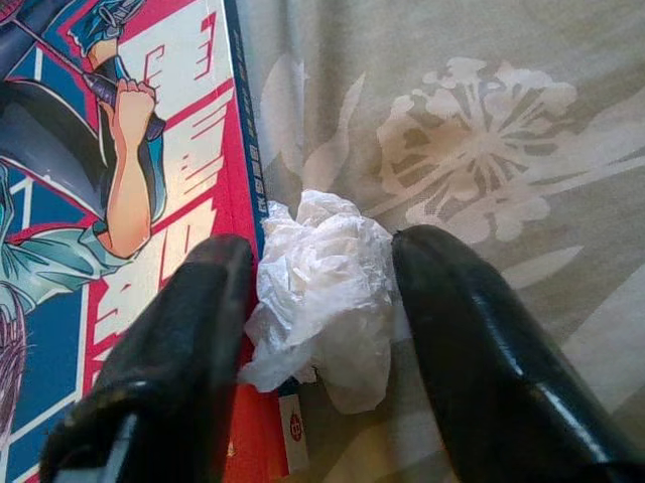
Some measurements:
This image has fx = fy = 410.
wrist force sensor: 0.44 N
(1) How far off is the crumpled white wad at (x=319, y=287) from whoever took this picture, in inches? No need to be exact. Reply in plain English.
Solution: Around 4 in.
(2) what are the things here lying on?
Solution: a floral patterned fabric
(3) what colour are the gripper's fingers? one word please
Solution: black
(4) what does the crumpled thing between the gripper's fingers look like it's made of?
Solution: thin plastic or tissue
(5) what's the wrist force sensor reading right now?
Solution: the wrist force sensor reads 0.44 N.
